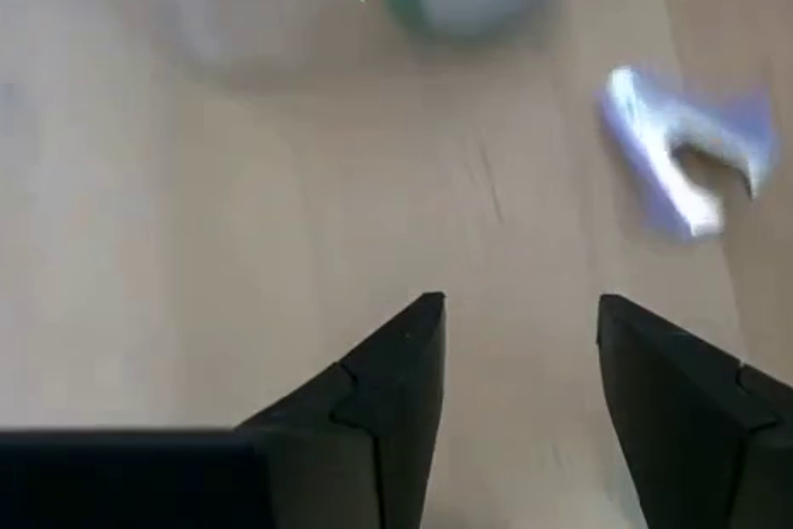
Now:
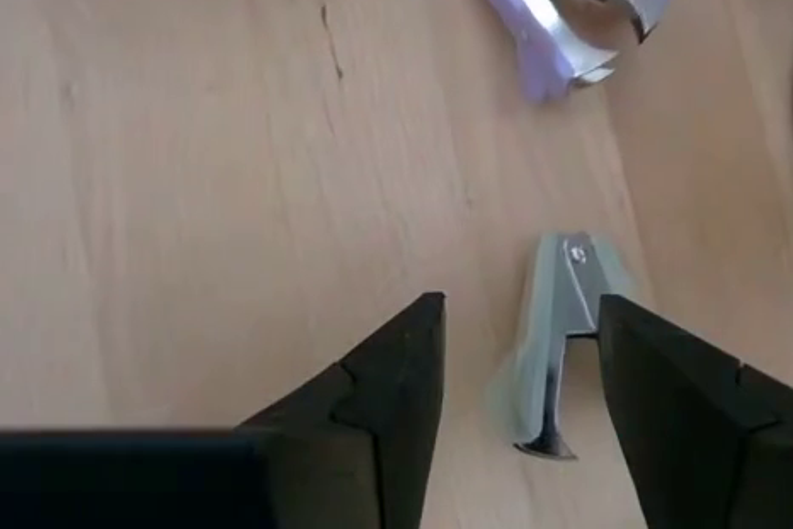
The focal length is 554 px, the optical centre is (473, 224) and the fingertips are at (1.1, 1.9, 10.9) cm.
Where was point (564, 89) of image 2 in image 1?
[684, 232]
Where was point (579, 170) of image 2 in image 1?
[696, 294]
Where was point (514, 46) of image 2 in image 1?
[642, 191]
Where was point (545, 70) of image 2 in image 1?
[668, 218]
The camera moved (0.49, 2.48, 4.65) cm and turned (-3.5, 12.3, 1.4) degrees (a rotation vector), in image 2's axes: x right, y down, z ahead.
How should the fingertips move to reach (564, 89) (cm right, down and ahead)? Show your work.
Match in image 1: (684, 232)
Lens distortion: small
Corrected for the turn = (684, 232) rotated by (3.5, -12.3, -1.4) degrees = (556, 195)
Disparity in y = 195 - 89 = 106 px
Pixels from centre = 195 - 224 = -29 px
Depth = (focal length · move down - pixels from centre · move ahead) / disparity = (554 · 2.48 - (-29) · 4.65) / 106 = (1373.92 - (-134.85)) / 106 = 1508.77 / 106 = 14.2 cm
Right of the camera = (x - centre x) · depth / focal length = (564 - 473) · 14.2 / 554 = 2.3 cm
Down from the camera = (y - centre y) · depth / focal length = (89 - 224) · 14.2 / 554 = -3.5 cm
From the fingertips = (right, down, depth) - fingertips = (2.3, -3.5, 14.2) - (1.1, 1.9, 10.9) = (1.2, -5.4, 3.3) cm
Between the fingers? no
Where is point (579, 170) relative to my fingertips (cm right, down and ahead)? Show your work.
Match in image 1: (696, 294)
Lens distortion: small
Corrected for the turn = (696, 294) rotated by (3.5, -12.3, -1.4) degrees = (567, 253)
Disparity in y = 253 - 170 = 83 px
Pixels from centre = 253 - 224 = 29 px
Depth = (focal length · move down - pixels from centre · move ahead) / disparity = (554 · 2.48 - 29 · 4.65) / 83 = (1373.92 - 134.85) / 83 = 1239.07 / 83 = 14.9 cm
Right of the camera = (x - centre x) · depth / focal length = (579 - 473) · 14.9 / 554 = 2.9 cm
Down from the camera = (y - centre y) · depth / focal length = (170 - 224) · 14.9 / 554 = -1.5 cm
From the fingertips = (right, down, depth) - fingertips = (2.9, -1.5, 14.9) - (1.1, 1.9, 10.9) = (1.8, -3.4, 4.0) cm
Between the fingers? no
